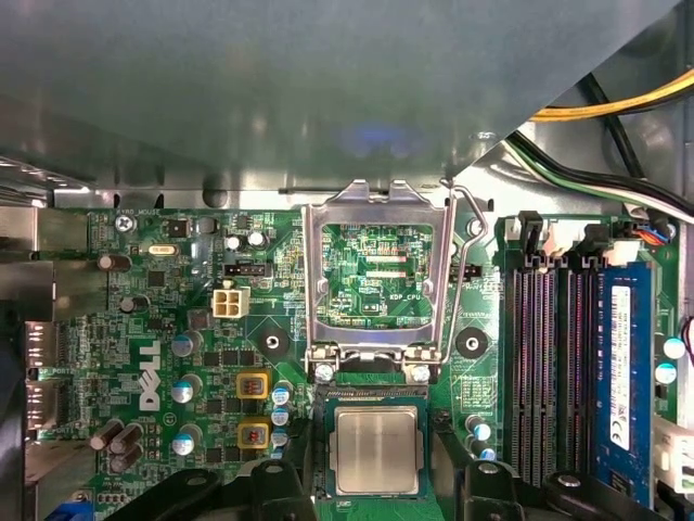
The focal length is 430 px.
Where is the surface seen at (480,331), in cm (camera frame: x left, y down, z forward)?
(-5.1, 2.5, 16.2)

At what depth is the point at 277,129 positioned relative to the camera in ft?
0.30

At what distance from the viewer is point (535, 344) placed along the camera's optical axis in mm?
159

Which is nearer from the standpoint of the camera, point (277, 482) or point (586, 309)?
point (277, 482)

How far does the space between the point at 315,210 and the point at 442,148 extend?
52 mm

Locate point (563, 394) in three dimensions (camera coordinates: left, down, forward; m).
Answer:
(-0.080, 0.047, 0.158)

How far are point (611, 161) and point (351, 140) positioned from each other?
0.421ft

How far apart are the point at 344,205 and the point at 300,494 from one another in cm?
8.4

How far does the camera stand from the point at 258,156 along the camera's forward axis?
0.12 metres

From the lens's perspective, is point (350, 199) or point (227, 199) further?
point (227, 199)

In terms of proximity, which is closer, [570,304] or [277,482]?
[277,482]

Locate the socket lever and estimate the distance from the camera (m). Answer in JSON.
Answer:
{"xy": [463, 279], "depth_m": 0.162}

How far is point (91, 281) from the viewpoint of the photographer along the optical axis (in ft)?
0.49

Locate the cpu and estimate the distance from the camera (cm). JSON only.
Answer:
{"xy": [376, 452], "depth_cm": 15.5}

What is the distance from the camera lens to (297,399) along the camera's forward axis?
16.0cm

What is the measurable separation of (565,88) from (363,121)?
36 millimetres

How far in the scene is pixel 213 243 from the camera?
161 millimetres

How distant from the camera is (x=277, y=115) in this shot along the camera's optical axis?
0.08m

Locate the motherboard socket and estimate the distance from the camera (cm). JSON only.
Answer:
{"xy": [321, 430], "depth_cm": 15.7}

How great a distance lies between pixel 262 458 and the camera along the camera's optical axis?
0.519ft
